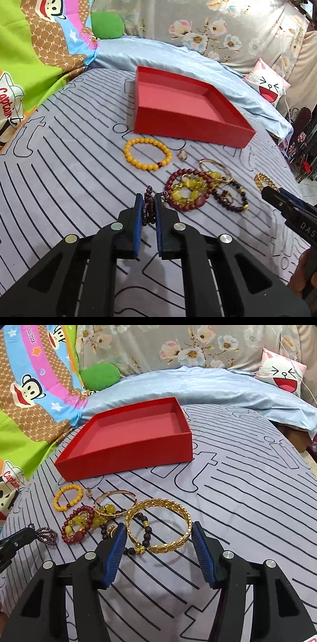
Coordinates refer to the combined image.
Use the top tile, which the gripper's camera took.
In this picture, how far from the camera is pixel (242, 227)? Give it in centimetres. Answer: Estimated at 17.2 centimetres.
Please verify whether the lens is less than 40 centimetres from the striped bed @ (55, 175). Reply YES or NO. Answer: YES
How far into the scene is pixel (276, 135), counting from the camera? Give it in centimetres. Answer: I'd say 62.6 centimetres.
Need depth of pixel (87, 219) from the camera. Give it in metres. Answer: Depth: 0.131 metres.
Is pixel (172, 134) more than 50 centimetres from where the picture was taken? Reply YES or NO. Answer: NO
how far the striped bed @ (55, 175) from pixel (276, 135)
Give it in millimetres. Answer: Approximately 914 millimetres.
